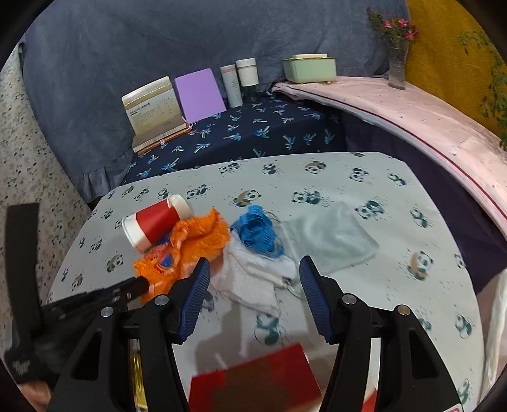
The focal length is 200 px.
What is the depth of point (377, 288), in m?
0.145
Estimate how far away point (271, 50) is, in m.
0.617
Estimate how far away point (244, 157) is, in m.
0.524
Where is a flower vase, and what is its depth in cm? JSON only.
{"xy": [395, 82], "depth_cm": 58.8}
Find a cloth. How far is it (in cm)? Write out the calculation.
Location: (247, 276)
Edge pixels: (223, 261), (281, 287)
Size in pixels = sqrt((281 - 223)^2 + (287 - 261)^2) = 64 px
Real size ≈ 5.7 cm
Depth = focal length * real size / size in pixels = 200 * 5.7 / 64 = 17.8 cm
